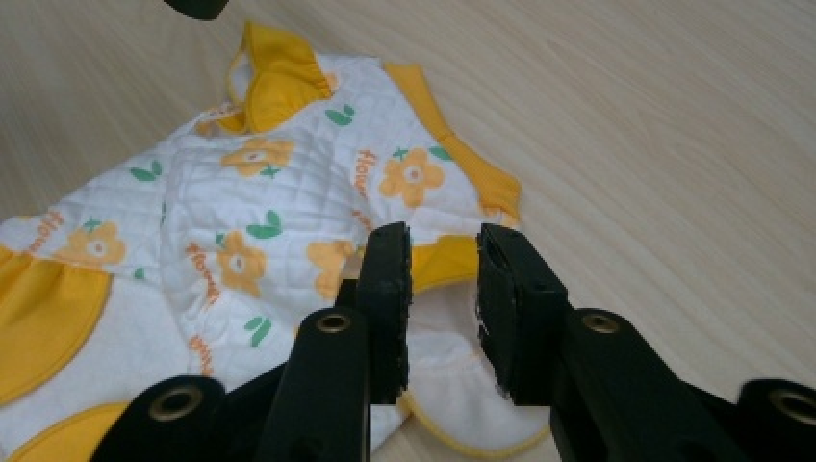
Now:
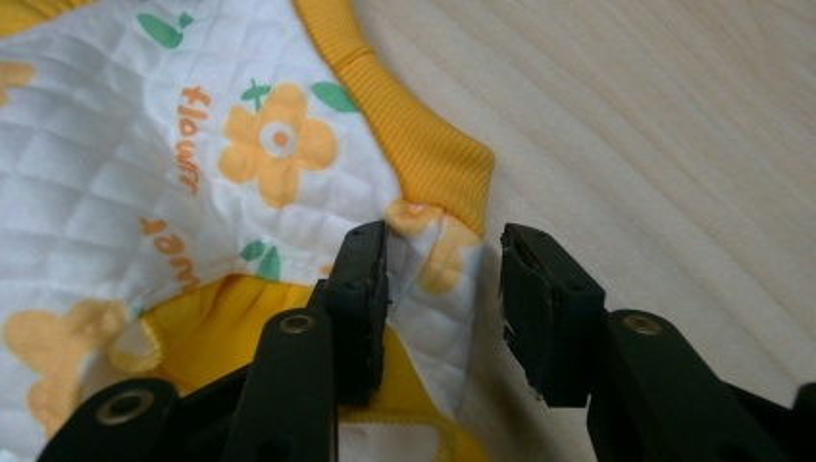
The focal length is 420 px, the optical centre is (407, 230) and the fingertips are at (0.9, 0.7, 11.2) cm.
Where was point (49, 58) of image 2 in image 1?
[294, 138]
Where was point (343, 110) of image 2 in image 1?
[446, 159]
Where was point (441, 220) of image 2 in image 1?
[501, 213]
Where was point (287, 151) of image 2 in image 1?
[418, 180]
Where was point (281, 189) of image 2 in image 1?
[414, 199]
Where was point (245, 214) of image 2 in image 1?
[392, 213]
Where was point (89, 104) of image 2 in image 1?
[315, 159]
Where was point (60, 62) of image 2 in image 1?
[300, 140]
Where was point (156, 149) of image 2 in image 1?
[343, 178]
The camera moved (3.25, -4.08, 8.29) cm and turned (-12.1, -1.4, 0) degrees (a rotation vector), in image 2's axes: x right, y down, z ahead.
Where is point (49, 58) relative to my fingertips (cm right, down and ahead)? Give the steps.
In image 1: (294, 138)
Lens distortion: small
With the camera's turn undone = (294, 138) rotated by (12.1, 1.4, 0) degrees = (297, 40)
Disparity in x = 297 - 49 = 248 px
Pixels from centre = 297 - 407 = -110 px
Depth = (focal length * move right - pixels from centre * move ahead) / disparity = (420 * 3.25 - (-110) * 8.29) / 248 = (1365 - (-911.9)) / 248 = 2276.9 / 248 = 9.2 cm
Right of the camera = (x - centre x) * depth / focal length = (49 - 407) * 9.2 / 420 = -7.8 cm
Down from the camera = (y - centre y) * depth / focal length = (58 - 230) * 9.2 / 420 = -3.8 cm
From the fingertips = (right, down, depth) - fingertips = (-7.8, -3.8, 9.2) - (0.9, 0.7, 11.2) = (-8.7, -4.5, -2.0) cm
If I closed now, would that point be between the fingertips? no
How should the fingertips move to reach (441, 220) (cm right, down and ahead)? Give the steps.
In image 1: (501, 213)
Lens distortion: small
With the camera's turn undone = (501, 213) rotated by (12.1, 1.4, 0) degrees = (515, 122)
Disparity in y = 122 - 220 = -98 px
Pixels from centre = 122 - 230 = -108 px
Depth = (focal length * move down - pixels from centre * move ahead) / disparity = (420 * (-4.08) - (-108) * 8.29) / (-98) = (-1713.6 - (-895.32)) / (-98) = -818.28 / (-98) = 8.3 cm
Right of the camera = (x - centre x) * depth / focal length = (441 - 407) * 8.3 / 420 = 0.7 cm
Down from the camera = (y - centre y) * depth / focal length = (220 - 230) * 8.3 / 420 = -0.2 cm
From the fingertips = (right, down, depth) - fingertips = (0.7, -0.2, 8.3) - (0.9, 0.7, 11.2) = (-0.2, -0.9, -2.9) cm
If I closed now, would that point be between the fingertips? maybe
